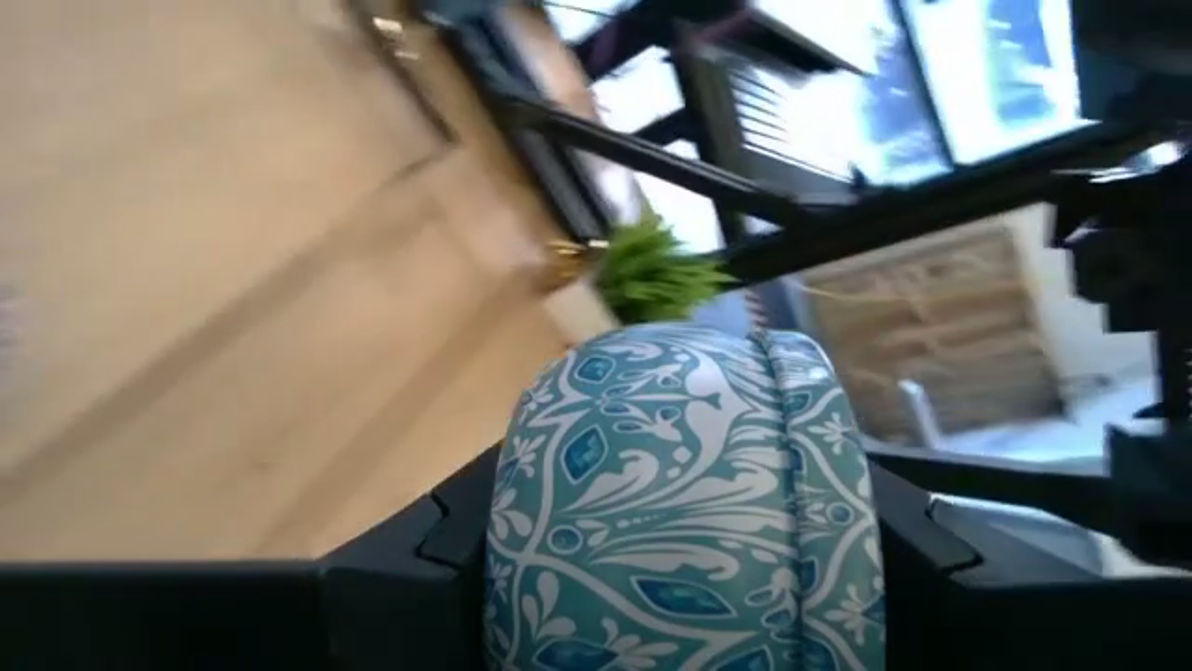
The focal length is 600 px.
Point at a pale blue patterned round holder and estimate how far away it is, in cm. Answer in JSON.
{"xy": [684, 558], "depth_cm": 5.9}
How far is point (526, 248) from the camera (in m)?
0.56
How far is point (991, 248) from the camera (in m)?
2.87
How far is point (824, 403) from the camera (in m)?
0.07
